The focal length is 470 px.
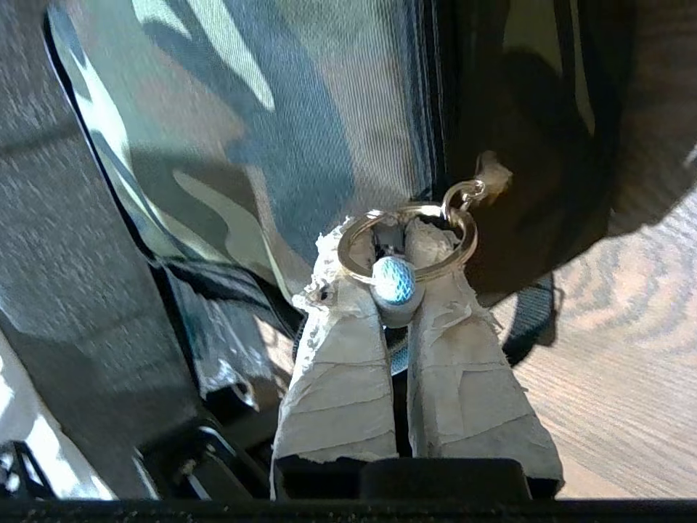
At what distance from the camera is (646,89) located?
23.8 cm

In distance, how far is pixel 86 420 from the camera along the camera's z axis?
2.500 ft

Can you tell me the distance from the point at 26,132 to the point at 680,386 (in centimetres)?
71.6

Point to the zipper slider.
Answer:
[486, 174]

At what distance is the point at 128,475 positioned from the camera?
2.758 ft

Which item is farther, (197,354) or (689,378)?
(197,354)

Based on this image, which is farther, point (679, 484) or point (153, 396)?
point (153, 396)

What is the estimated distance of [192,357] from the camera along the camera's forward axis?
0.86 metres

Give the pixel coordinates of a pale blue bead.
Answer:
(395, 281)

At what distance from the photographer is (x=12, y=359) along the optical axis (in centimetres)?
65.9

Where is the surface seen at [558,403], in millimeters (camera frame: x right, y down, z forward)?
(163, 110, 366)

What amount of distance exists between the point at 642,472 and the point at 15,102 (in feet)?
2.44

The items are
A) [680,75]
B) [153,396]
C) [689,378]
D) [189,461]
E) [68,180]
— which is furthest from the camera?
[153,396]

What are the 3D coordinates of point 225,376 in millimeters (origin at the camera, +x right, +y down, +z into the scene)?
(-226, 210, 862)

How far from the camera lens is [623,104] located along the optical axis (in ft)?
0.80

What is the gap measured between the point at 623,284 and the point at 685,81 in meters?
0.12

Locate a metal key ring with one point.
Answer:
(407, 244)

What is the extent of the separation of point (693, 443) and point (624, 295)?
107mm

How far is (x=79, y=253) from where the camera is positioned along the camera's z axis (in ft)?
2.22

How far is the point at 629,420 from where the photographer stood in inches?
12.81
